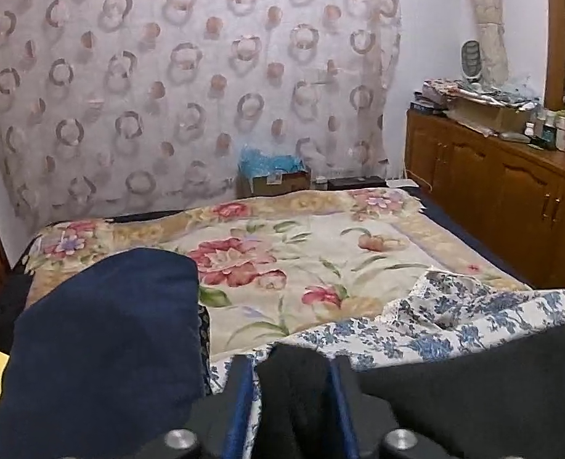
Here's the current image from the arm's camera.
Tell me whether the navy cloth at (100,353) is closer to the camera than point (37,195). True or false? True.
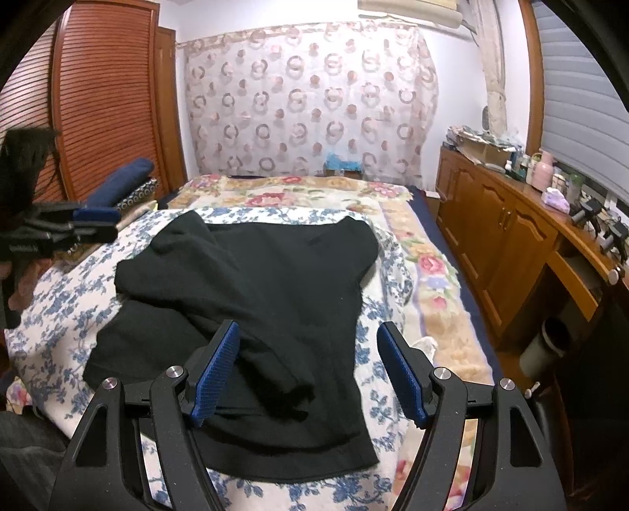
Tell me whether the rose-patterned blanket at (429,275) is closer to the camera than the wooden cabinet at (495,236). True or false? True.
